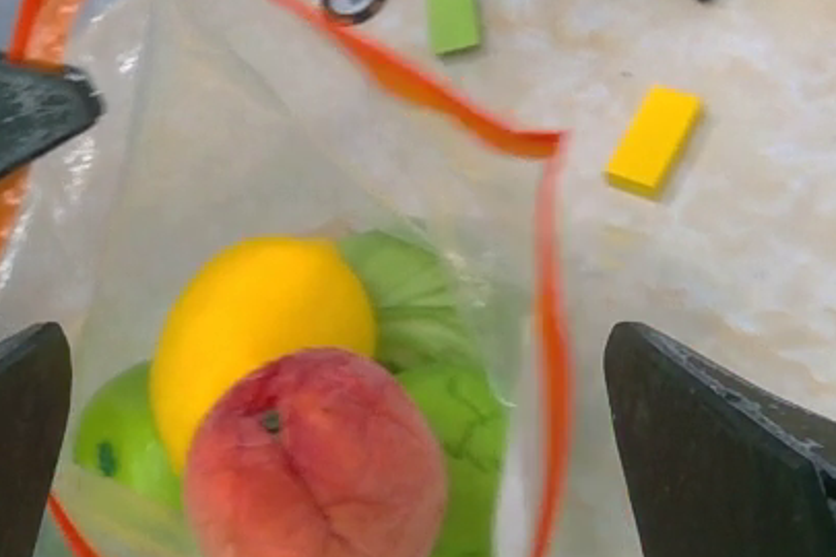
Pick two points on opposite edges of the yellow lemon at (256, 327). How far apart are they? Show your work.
True size ≈ 7.0 cm
Endpoints: (150, 393), (349, 271)
Size in pixels = √((349 - 150)² + (393 - 271)²) = 233 px
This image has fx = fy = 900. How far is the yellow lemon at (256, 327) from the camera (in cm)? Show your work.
Depth = focal length × true size / size in pixels = 900 × 7.0 / 233 = 27.0 cm
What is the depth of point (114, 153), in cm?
23.5
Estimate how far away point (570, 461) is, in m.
0.351
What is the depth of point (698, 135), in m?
0.402
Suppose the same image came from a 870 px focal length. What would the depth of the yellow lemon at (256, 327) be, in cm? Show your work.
Depth = focal length × true size / size in pixels = 870 × 7.0 / 233 = 26.1 cm
